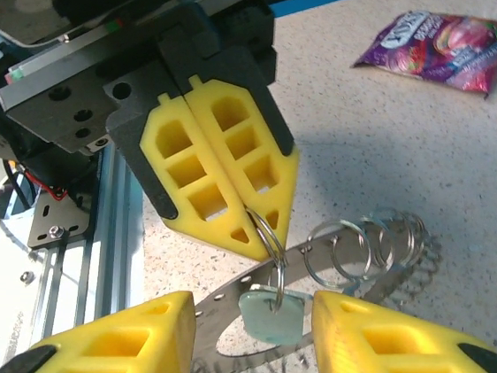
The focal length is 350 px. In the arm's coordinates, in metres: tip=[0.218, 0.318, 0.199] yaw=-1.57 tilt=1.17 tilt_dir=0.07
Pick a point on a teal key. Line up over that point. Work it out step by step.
Teal key: at (272, 315)
Where the gripper would land: (269, 344)
Offset right in the picture ≈ 0.002 m
Offset up in the picture ≈ 0.007 m
Picture right, in the arm's axes = (cos(yaw), sin(yaw)) = (cos(-1.57), sin(-1.57)) = (0.001, -1.000)
Picture up, in the arm's axes = (-sin(yaw), cos(yaw)) = (1.000, 0.001)
Move = offset right × picture right + offset up × picture up = 0.002 × (0.001, -1.000) + 0.007 × (1.000, 0.001) = (0.007, -0.002) m
Goal = tip + move = (0.218, 0.318) + (0.007, -0.002) = (0.225, 0.316) m
Length of the move = √(0.007² + (-0.002)²) = 0.007 m
Lined up before moving (within 0.02 m)? 0.007 < 0.02, so yes
